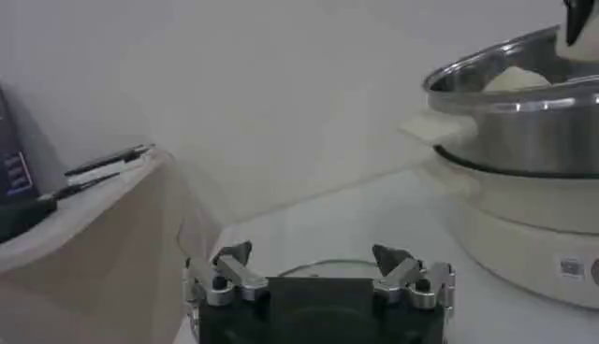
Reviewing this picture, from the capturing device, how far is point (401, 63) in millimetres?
626

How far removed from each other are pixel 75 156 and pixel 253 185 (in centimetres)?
38.1

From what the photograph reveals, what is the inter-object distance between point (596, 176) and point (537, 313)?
16.1 centimetres

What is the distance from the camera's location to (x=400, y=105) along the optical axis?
654 mm

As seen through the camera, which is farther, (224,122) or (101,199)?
(224,122)

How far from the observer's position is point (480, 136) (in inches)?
10.76

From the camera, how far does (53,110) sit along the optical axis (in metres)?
0.618

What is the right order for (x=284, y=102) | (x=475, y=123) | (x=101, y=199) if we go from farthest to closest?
1. (x=284, y=102)
2. (x=101, y=199)
3. (x=475, y=123)

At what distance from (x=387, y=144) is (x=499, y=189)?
16.04 inches

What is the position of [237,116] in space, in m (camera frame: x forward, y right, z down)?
(0.643, -0.125, -0.117)

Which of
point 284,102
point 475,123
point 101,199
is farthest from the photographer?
point 284,102

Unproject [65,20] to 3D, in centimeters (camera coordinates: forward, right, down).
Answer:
(56.5, -42.6, -28.1)

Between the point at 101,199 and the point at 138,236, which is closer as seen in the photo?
the point at 101,199

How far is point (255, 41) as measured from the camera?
596 mm

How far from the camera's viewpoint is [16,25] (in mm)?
564

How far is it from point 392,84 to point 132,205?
613mm

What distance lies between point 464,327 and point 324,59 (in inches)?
19.76

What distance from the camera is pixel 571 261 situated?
0.883 feet

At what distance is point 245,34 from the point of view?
591 mm

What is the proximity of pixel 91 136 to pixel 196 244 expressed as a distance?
0.324 metres

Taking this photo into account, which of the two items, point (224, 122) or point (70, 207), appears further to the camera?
point (224, 122)

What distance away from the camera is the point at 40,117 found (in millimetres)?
621

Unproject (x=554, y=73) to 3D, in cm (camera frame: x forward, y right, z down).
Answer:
(41.6, 34.9, -13.4)
